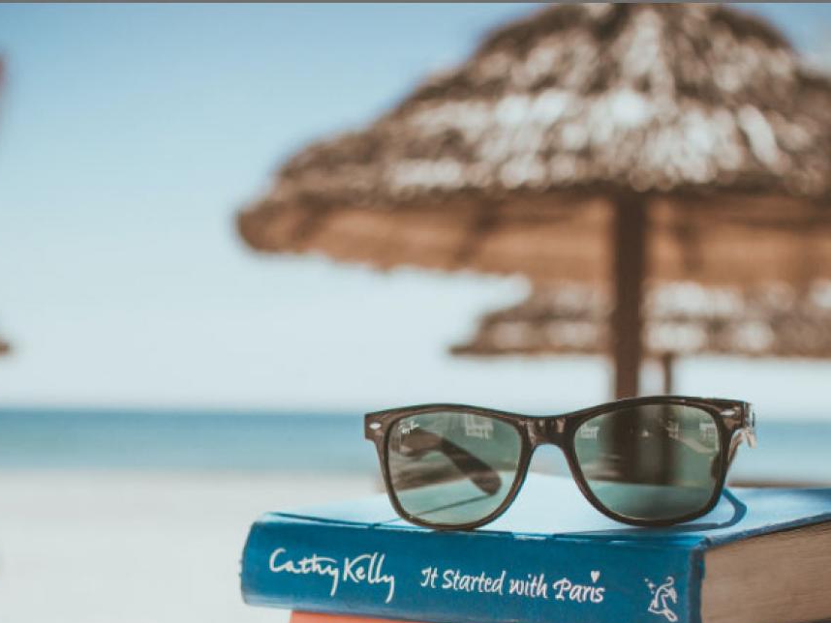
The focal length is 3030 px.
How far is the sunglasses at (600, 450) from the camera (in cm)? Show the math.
Opposite edges: (368, 440), (755, 435)
True size ~ 14.1 cm
Apparent size = sqrt((755 - 368)**2 + (440 - 435)**2) = 387 px
Depth = focal length * true size / apparent size = 3030 * 14.1 / 387 = 110.4 cm
